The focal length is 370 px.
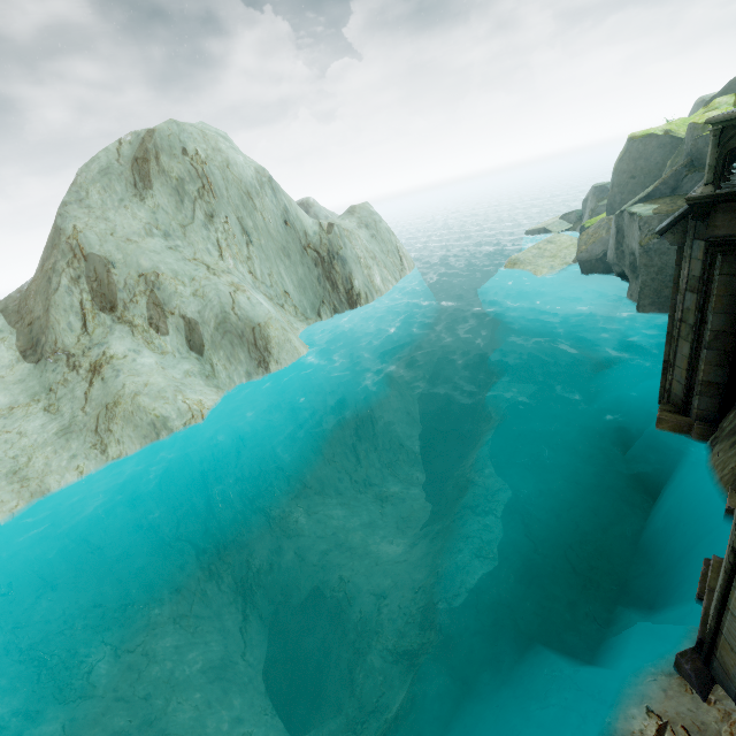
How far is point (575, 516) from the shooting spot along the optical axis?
12.2 m

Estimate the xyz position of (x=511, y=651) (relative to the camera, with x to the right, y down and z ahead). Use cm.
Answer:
(350, 692, 898)

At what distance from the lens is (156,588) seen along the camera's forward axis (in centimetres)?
1347

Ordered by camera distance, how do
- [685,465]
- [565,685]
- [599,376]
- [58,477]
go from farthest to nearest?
[599,376] → [58,477] → [685,465] → [565,685]

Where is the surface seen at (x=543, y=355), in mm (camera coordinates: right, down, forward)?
(10507, -723, 22047)

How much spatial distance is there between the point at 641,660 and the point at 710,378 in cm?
622

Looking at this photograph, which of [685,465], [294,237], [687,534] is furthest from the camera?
[294,237]

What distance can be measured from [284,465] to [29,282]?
56.4 feet

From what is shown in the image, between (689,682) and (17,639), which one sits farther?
(17,639)

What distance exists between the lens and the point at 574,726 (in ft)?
18.2

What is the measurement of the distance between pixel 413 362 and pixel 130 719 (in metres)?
23.0

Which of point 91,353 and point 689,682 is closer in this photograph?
point 689,682

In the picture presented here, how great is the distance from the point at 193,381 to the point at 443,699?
601 inches

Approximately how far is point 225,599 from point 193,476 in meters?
4.94

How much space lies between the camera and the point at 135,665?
11.9m

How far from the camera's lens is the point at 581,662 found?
771 cm

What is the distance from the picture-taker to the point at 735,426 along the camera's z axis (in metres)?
8.10

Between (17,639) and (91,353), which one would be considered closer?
(17,639)

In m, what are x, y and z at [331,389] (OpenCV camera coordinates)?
(-2.11, 1.24, 21.42)

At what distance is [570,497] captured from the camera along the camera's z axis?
1287 cm

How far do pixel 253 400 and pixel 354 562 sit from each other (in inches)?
347

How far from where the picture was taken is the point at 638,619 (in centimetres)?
788

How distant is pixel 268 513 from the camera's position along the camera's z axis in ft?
52.3
